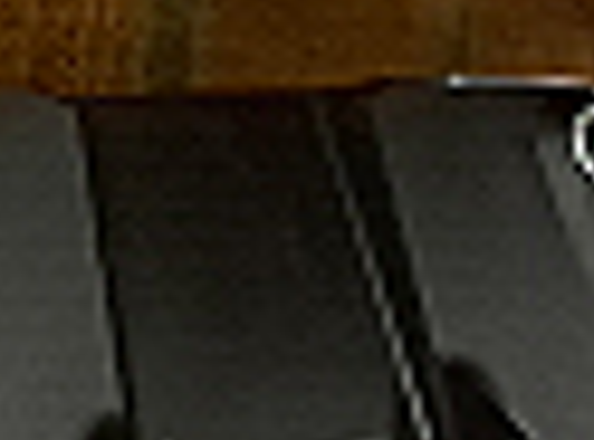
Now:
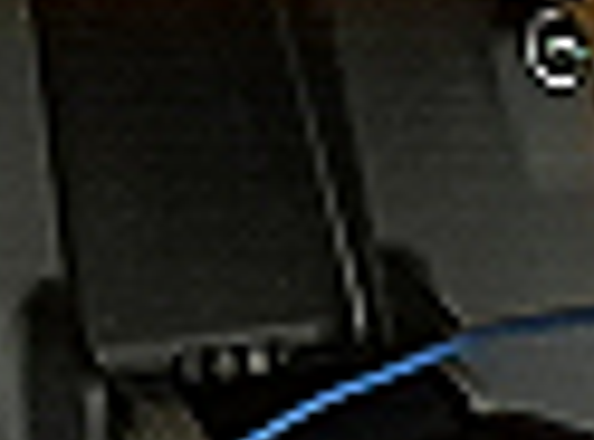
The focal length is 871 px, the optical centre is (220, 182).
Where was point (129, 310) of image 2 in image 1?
out of view
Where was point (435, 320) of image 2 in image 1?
[502, 435]
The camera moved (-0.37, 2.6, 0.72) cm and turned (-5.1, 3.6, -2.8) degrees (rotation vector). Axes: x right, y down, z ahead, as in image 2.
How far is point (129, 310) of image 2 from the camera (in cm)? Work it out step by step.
Match in image 1: out of view, so can't triangulate
Estimated depth ~ 46.3 cm
